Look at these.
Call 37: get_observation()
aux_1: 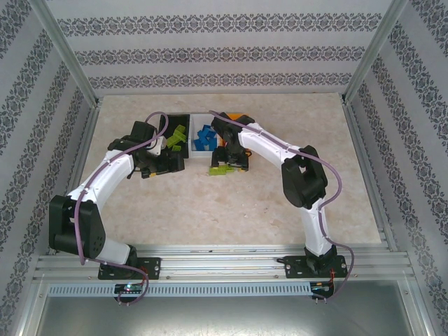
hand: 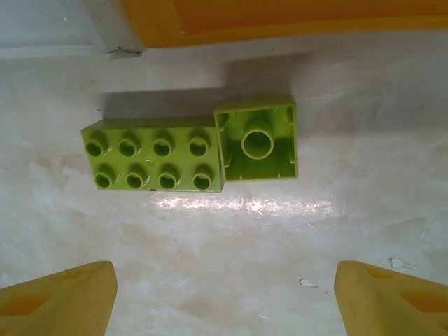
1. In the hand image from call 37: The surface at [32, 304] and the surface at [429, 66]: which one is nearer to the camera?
the surface at [32, 304]
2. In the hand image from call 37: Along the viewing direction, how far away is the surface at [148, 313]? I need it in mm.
approximately 203 millimeters
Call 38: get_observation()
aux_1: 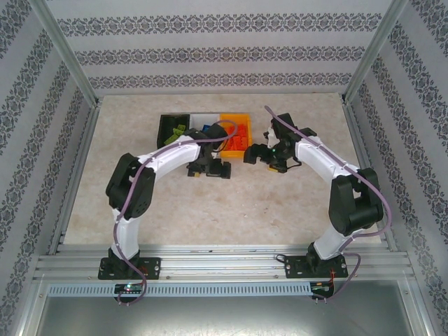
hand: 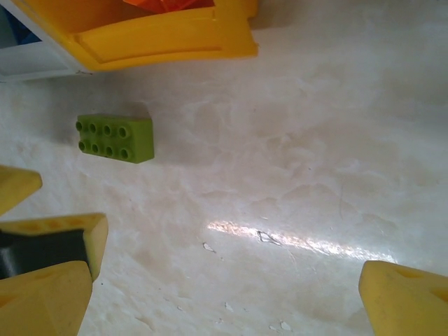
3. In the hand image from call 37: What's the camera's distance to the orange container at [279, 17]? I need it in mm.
approximately 80 millimeters
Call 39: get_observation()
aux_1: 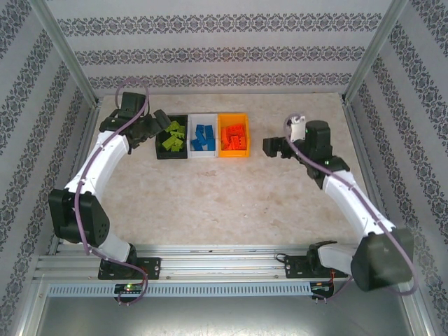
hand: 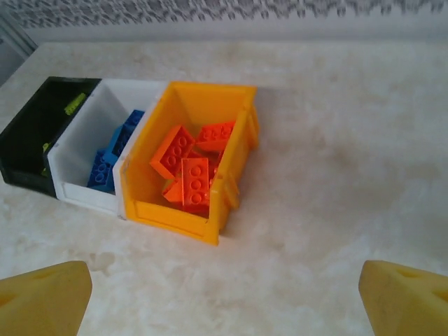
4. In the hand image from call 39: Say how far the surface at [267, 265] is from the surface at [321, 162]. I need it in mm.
approximately 140 millimeters
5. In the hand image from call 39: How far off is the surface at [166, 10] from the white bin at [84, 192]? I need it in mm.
approximately 372 millimeters
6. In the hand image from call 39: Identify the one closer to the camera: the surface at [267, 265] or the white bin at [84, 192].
the surface at [267, 265]
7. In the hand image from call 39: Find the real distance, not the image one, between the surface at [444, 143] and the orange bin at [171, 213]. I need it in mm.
approximately 316 millimeters
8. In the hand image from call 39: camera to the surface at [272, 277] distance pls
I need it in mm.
approximately 283 millimeters
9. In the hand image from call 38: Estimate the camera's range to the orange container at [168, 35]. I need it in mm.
approximately 142 millimeters
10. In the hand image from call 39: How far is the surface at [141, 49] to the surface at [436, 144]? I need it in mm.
approximately 541 millimeters
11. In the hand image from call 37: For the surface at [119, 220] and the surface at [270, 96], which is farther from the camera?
the surface at [119, 220]
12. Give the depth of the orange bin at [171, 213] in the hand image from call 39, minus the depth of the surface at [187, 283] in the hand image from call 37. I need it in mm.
117 millimeters
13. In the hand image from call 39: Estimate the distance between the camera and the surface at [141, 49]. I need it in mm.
approximately 573 millimeters
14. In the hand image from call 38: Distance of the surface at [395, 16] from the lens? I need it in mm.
approximately 128 millimeters
